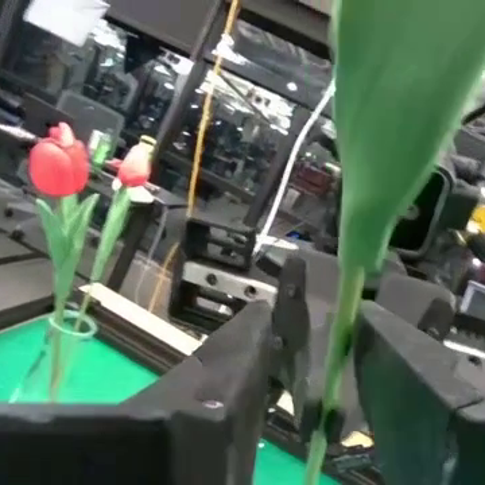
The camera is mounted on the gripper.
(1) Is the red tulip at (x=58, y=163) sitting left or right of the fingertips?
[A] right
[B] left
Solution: [B]
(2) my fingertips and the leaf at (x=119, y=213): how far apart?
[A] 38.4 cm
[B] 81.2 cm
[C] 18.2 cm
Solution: [A]
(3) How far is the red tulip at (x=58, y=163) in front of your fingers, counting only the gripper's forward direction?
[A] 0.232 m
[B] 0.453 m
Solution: [A]
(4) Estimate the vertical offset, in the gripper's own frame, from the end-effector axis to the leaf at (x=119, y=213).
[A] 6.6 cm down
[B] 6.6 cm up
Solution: [A]
